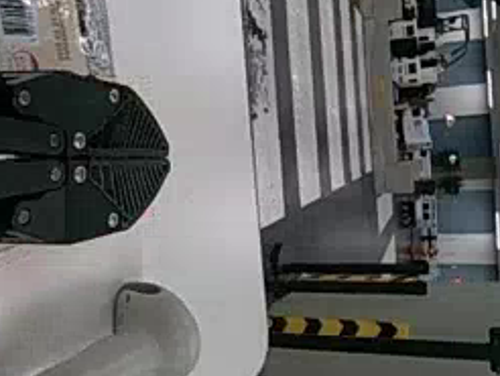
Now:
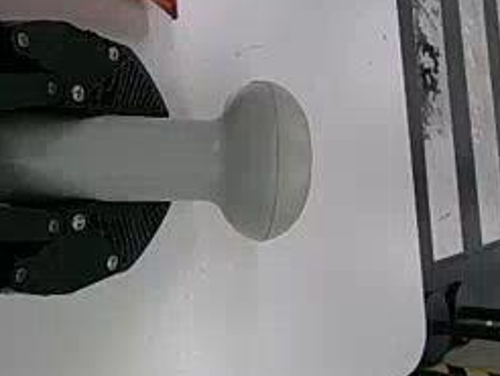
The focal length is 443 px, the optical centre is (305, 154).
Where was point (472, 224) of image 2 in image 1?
[293, 190]
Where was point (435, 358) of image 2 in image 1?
hidden
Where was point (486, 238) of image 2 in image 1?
[304, 200]
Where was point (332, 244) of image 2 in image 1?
[210, 308]
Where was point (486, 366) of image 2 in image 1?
[302, 312]
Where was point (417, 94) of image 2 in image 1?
[247, 76]
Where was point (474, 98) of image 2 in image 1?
[296, 76]
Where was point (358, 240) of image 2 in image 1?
[226, 297]
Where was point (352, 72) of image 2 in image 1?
[220, 174]
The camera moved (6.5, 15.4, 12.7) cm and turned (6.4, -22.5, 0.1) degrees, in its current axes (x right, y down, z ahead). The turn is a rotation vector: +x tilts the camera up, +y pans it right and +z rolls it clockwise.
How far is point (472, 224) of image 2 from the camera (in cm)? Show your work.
Same point in image 1: (293, 190)
Lens distortion: small
Corrected for the turn = (293, 190) rotated by (-6.4, 22.5, -0.1) degrees = (476, 245)
Disparity in y = 245 - 224 = 21 px
Pixels from centre = 245 - 154 = 91 px
Depth = (focal length × move down - pixels from centre × move ahead) / disparity = (443 × 15.4 - 91 × 12.7) / 21 = (6822.2 - 1155.7) / 21 = 5666.5 / 21 = 269.8 cm
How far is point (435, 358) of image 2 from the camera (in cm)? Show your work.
Same point in image 1: hidden, so can't triangulate
Depth ≈ 202.9 cm
